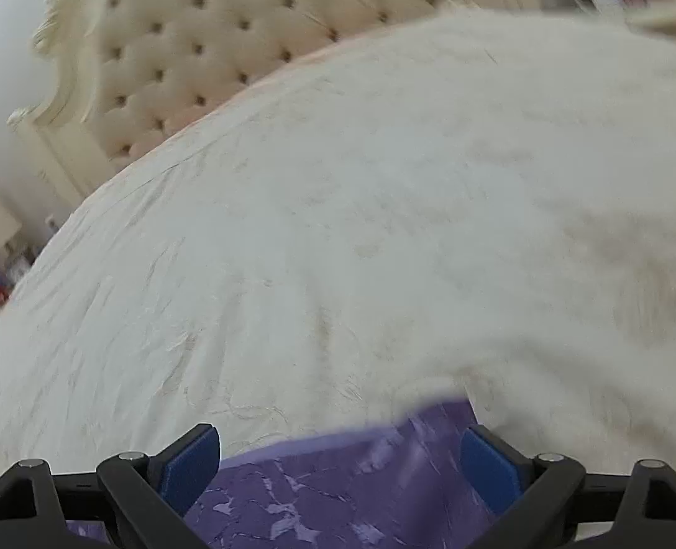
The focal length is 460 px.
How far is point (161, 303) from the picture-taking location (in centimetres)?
58.4

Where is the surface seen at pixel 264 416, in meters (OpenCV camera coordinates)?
(-0.056, 0.107, 0.337)

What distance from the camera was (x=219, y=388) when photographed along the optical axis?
1.274ft

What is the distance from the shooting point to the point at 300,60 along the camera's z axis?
4.185 feet

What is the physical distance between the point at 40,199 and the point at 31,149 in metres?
0.257

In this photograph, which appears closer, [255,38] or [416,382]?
[416,382]

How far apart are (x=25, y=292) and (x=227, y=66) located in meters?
0.887

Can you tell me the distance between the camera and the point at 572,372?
0.787 ft

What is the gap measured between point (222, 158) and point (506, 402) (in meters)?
0.863

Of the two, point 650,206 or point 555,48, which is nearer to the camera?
point 650,206

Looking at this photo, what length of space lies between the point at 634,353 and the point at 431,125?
46.1cm

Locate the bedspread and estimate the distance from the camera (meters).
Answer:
[397,230], 0.447 meters

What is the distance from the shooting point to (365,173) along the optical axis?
1.926 feet

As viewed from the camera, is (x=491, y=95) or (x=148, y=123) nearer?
(x=491, y=95)

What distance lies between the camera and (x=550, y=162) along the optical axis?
397 millimetres

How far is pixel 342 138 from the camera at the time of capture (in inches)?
28.41

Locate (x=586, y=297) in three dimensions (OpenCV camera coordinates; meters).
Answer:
(0.162, 0.011, 0.271)

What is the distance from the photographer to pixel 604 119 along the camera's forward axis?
0.409 m
